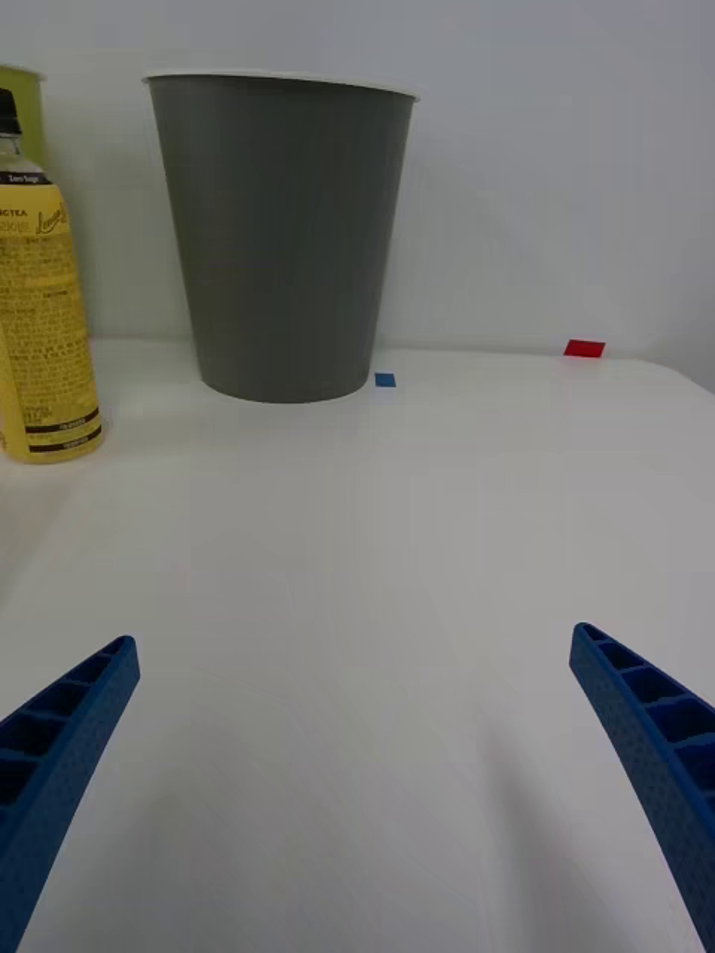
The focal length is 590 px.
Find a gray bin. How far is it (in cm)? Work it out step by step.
Pixel: (283, 219)
Edge pixels: (249, 398), (282, 76)
Apparent size = sqrt((282 - 249)^2 + (398 - 76)^2) = 324 px
True size: about 22.8 cm
Depth = focal length * true size / apparent size = 590 * 22.8 / 324 = 41.5 cm
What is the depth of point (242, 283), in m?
0.441
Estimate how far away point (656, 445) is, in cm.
46.2
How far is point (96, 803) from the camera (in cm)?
18.7
